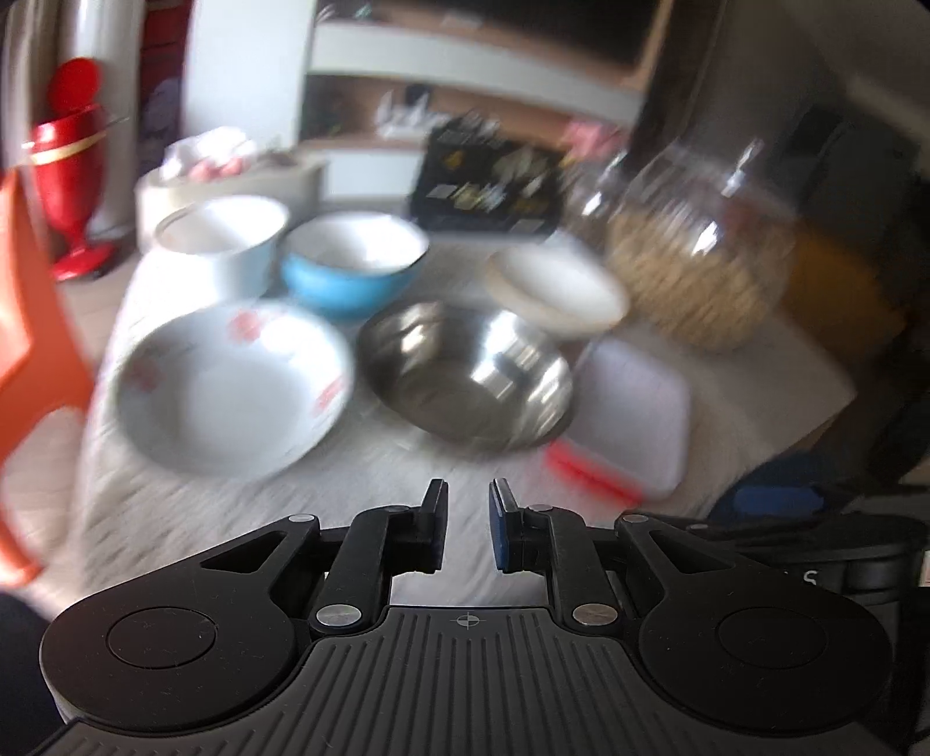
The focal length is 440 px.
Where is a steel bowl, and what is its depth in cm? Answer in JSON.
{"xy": [479, 379], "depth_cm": 39.3}
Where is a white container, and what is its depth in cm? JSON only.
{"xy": [195, 234], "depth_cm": 39.9}
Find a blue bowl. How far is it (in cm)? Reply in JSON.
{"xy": [369, 250], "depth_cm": 45.4}
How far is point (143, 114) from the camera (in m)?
1.129
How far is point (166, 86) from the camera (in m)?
1.104
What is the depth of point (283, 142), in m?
1.387
